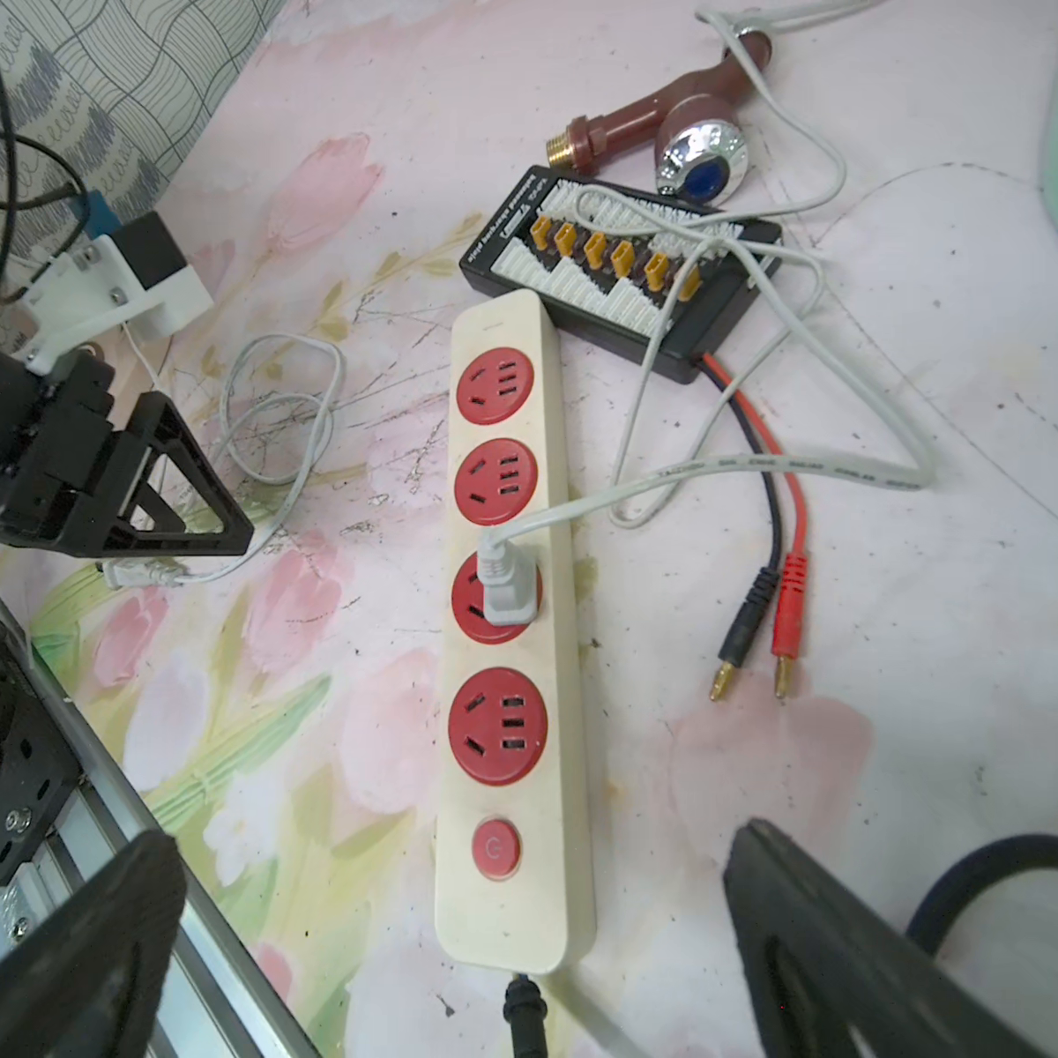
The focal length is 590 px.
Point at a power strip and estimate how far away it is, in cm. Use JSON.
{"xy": [517, 897], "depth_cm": 18.6}
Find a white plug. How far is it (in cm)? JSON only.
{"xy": [504, 563], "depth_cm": 20.0}
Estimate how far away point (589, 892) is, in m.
0.194
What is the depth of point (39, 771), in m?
0.343
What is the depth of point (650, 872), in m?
0.197
